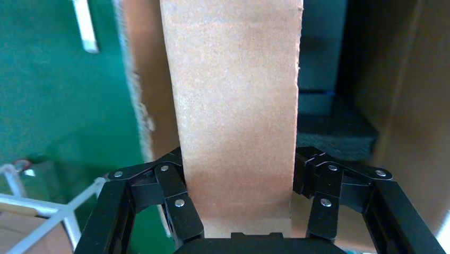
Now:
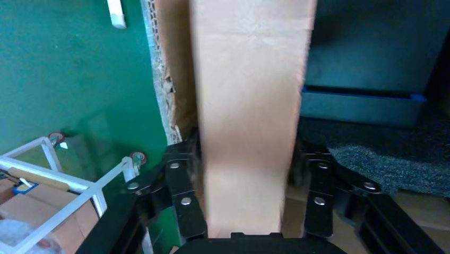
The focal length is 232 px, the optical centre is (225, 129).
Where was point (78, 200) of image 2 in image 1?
[48, 224]
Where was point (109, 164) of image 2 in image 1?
[80, 188]
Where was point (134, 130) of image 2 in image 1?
[106, 150]
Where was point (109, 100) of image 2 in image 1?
[80, 122]
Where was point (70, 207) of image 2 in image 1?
[39, 231]
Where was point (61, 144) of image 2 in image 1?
[27, 171]
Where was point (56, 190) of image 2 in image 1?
[22, 217]
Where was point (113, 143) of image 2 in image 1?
[84, 165]
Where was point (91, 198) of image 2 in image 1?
[61, 220]
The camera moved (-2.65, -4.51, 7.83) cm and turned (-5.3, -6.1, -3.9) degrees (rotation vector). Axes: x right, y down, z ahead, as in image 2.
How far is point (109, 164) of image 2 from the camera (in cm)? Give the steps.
In image 1: (80, 188)
Lens distortion: small
Corrected for the turn = (80, 188) rotated by (5.3, 6.1, 3.9) degrees = (112, 155)
Disparity in y = 155 − 164 = -9 px, too small to triangulate
Estimated depth ≈ 132.1 cm
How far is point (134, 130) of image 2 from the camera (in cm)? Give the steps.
In image 1: (106, 150)
Lens distortion: small
Corrected for the turn = (106, 150) rotated by (5.3, 6.1, 3.9) degrees = (136, 121)
Disparity in y = 121 − 130 = -9 px, too small to triangulate
Estimated depth ≈ 109.6 cm
